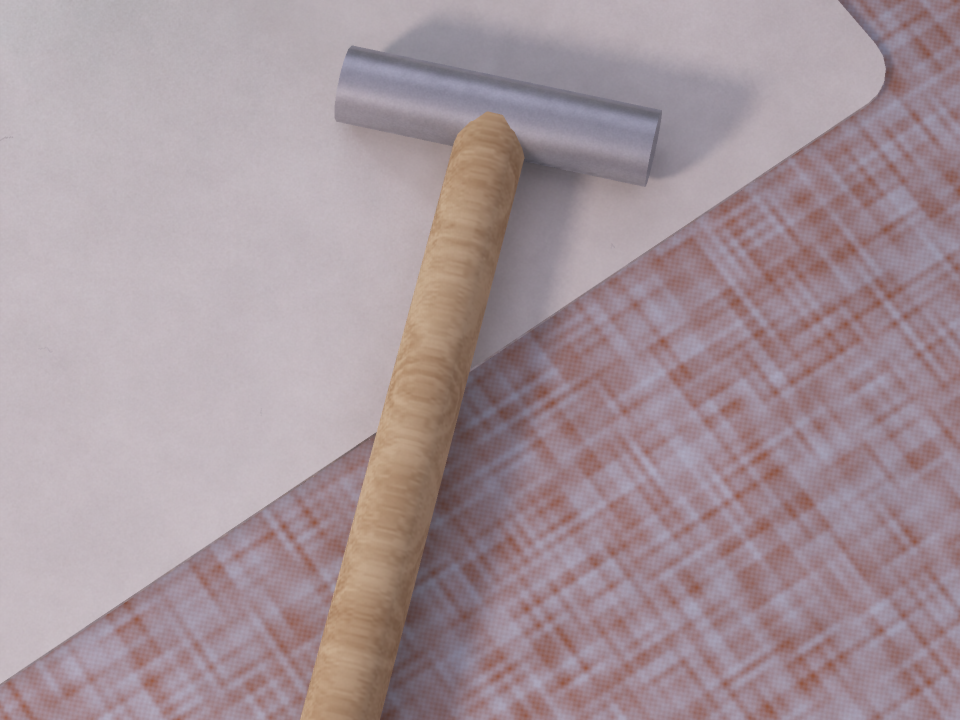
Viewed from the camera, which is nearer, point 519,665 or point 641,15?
point 519,665

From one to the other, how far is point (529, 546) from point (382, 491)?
0.184 ft

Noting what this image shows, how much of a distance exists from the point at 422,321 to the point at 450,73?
0.304 feet

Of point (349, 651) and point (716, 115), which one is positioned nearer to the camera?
point (349, 651)

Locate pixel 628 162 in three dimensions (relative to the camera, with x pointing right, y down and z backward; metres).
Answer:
(0.051, -0.067, -1.144)

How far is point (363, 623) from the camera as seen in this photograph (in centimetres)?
107.8

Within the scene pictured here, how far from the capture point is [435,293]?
1122 millimetres

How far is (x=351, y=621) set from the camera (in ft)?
3.537

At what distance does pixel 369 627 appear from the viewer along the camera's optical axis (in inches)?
42.41

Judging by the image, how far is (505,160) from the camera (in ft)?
3.747

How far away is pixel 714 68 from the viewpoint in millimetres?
1181

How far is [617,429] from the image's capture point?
3.714 ft

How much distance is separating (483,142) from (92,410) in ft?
0.527

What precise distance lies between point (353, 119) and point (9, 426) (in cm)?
15.8

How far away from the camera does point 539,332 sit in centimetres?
114.6

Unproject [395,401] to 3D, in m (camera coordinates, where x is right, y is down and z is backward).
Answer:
(-0.028, 0.014, -1.109)
